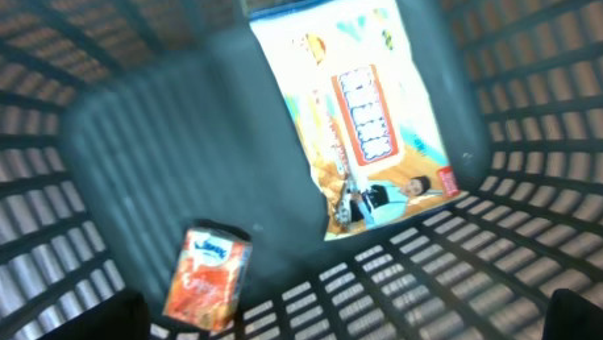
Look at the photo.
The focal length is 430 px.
Prompt: Across, is the orange packet bigger than 3 cm? Return JSON.
Response: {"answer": true}

Prompt: Please tell me how long the orange packet is. In centimetres, please. Return JSON.
Response: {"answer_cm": 7.9}

